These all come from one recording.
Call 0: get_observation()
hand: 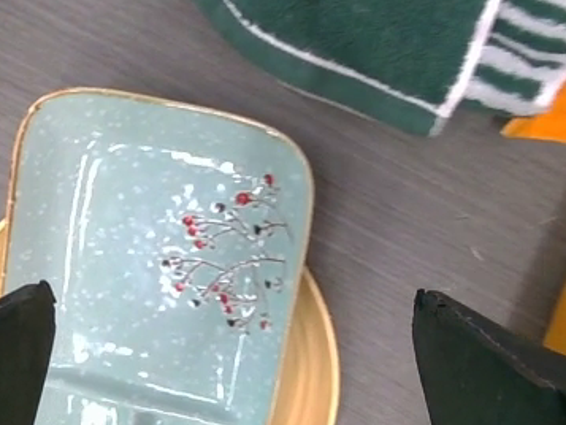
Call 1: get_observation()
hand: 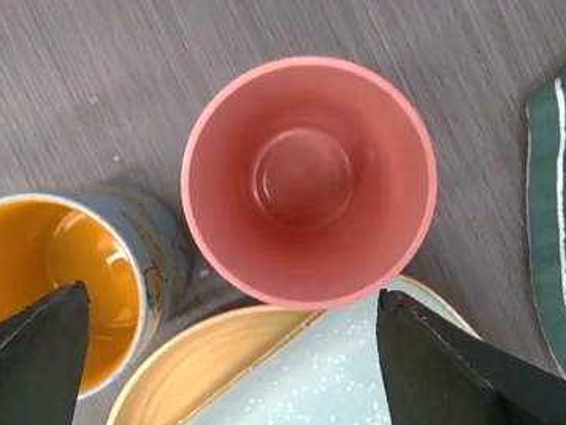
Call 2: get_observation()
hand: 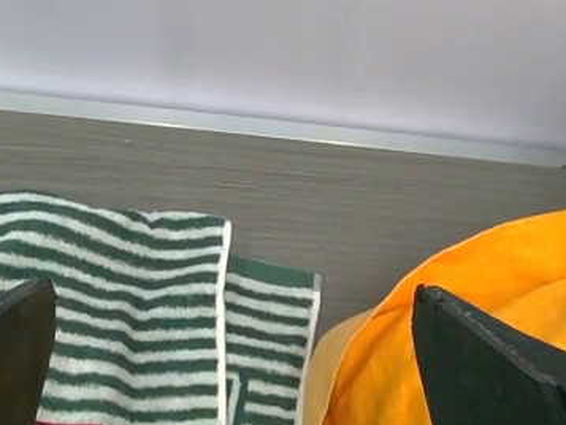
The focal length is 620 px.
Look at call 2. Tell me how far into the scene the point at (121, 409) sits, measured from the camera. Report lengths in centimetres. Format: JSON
{"value_cm": 38.2}

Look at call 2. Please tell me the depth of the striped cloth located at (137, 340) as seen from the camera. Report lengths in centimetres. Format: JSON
{"value_cm": 41.8}

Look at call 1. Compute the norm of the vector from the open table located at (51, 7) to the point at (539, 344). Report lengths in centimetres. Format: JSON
{"value_cm": 32.7}

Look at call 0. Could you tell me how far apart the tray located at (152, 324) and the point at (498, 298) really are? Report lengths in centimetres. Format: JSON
{"value_cm": 17.0}

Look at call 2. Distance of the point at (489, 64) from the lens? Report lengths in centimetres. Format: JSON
{"value_cm": 54.3}

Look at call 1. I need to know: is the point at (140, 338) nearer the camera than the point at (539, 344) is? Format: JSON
{"value": true}

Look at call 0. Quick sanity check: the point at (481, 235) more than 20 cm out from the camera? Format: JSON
{"value": true}

